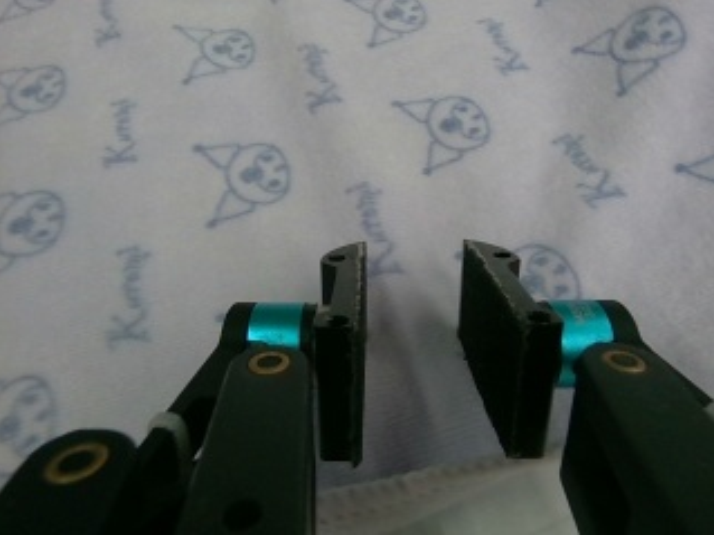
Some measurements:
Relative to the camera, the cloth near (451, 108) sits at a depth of 154 mm.
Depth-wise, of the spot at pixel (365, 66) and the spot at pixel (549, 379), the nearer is the spot at pixel (549, 379).
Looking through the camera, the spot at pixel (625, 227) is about 131 mm away.
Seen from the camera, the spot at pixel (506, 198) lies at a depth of 142 mm.
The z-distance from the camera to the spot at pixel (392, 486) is 90 mm.
